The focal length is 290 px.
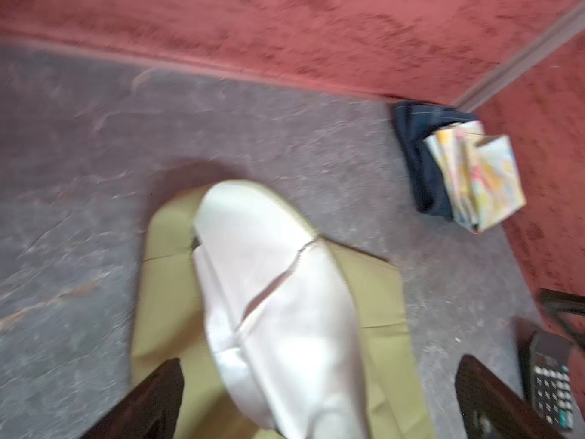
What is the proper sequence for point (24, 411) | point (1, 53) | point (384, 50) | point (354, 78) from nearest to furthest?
point (24, 411) < point (1, 53) < point (384, 50) < point (354, 78)

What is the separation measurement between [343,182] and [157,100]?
0.914 ft

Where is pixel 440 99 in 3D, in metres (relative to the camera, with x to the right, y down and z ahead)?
(0.372, -0.282, 0.684)

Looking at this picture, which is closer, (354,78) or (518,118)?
(354,78)

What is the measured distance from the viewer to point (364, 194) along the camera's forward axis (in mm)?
473

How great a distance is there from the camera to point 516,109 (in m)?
0.618

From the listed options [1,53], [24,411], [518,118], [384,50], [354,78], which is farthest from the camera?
[518,118]

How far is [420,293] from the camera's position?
0.455m

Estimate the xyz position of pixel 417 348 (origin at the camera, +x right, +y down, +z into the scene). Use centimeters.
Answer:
(18.7, 17.7, 41.9)

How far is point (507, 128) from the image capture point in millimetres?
639

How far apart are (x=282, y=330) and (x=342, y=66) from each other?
0.418 meters

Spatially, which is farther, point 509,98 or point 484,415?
point 509,98

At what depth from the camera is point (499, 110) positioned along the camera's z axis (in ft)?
2.128

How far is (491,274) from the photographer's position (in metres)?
0.546

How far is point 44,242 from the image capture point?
28.9cm

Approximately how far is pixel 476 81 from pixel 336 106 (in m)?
0.410

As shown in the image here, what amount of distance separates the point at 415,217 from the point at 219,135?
352mm

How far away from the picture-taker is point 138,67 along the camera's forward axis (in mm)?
381

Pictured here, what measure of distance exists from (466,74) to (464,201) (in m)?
0.310

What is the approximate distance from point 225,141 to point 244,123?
0.043m

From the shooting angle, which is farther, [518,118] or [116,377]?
[518,118]

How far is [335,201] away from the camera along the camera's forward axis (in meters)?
0.443

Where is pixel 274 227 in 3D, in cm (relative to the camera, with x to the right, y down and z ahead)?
(-2.0, 0.8, 36.4)
